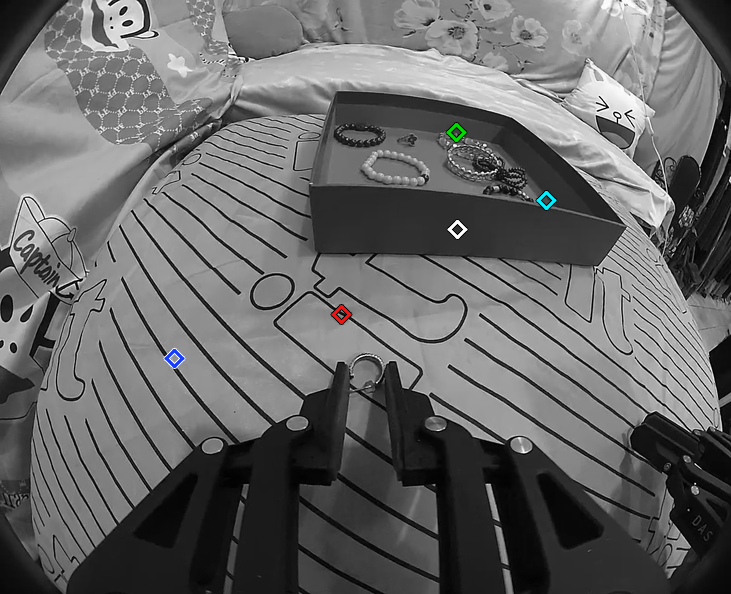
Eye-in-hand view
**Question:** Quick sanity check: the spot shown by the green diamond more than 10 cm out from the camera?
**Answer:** yes

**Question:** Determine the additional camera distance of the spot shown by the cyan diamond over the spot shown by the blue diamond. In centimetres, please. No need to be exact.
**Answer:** 12

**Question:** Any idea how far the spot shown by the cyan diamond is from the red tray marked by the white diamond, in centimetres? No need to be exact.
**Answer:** 17

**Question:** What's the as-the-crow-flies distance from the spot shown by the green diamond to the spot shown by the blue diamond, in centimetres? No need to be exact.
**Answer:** 39

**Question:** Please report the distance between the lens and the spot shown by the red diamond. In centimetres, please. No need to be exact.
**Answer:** 15

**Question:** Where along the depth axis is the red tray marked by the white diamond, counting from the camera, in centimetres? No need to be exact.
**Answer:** 16

